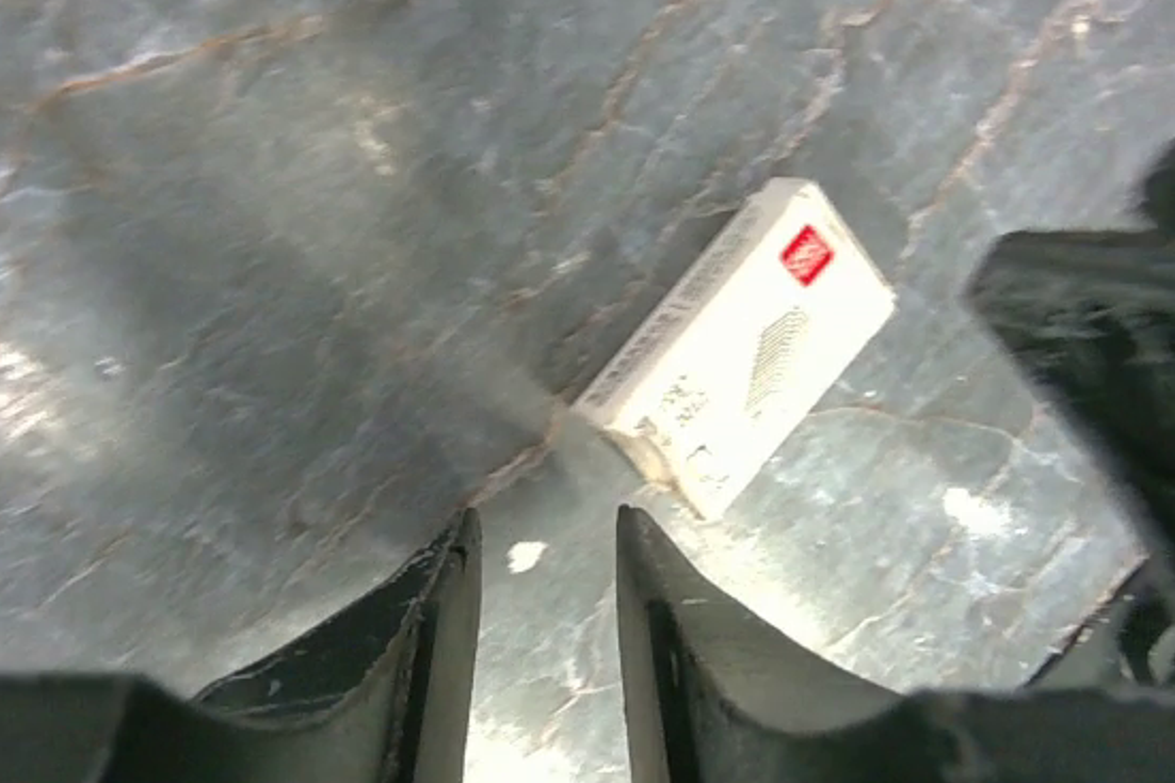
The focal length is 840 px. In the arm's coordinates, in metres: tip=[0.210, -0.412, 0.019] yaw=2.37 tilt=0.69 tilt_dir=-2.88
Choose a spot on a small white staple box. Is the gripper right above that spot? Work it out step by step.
Small white staple box: pixel (783, 299)
Where the gripper would land: (527, 517)
Gap right in the picture ~ 0.039 m
Gap up in the picture ~ 0.041 m
Picture right, in the arm's axes = (cos(yaw), sin(yaw)) = (cos(2.37), sin(2.37)) = (-0.717, 0.697)
Picture up, in the arm's axes = (-sin(yaw), cos(yaw)) = (-0.697, -0.717)
Move = gap right * picture right + gap up * picture up = 0.039 * (-0.717, 0.697) + 0.041 * (-0.697, -0.717) = (-0.057, -0.002) m
New position = tip + move = (0.210, -0.412) + (-0.057, -0.002) = (0.153, -0.414) m
Distance to move = sqrt((-0.057)**2 + (-0.002)**2) = 0.057 m
Lined up (within 0.02 m)? 0.057 >= 0.02, so no
